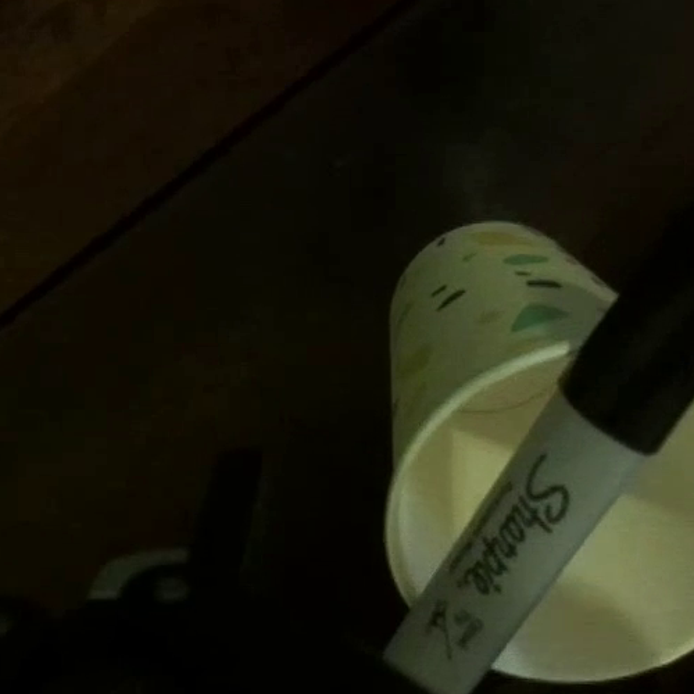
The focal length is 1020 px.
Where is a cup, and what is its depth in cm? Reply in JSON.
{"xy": [496, 310], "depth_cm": 23.0}
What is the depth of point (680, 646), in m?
0.235
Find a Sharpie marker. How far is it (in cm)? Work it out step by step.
Position in the image: (650, 351)
Endpoints: (548, 402), (639, 467)
Size in the image = √((639 − 548)² + (467 − 402)²) = 112 px
Actual size ≈ 2.1 cm
Distance from the camera = focal length × actual size ÷ size in the image = 1020 × 2.1 ÷ 112 = 19.1 cm
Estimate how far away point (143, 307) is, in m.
0.305
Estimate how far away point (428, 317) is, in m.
0.256
